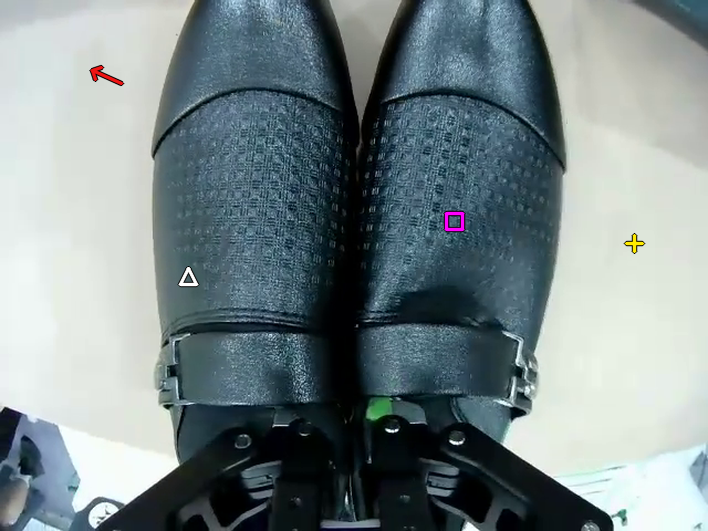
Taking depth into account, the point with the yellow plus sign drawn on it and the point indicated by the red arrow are 310 millimetres apart.
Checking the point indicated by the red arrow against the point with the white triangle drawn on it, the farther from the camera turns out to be the point indicated by the red arrow.
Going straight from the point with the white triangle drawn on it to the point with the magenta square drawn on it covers 86 millimetres.
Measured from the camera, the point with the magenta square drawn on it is 124 millimetres away.
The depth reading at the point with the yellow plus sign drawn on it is 197 millimetres.
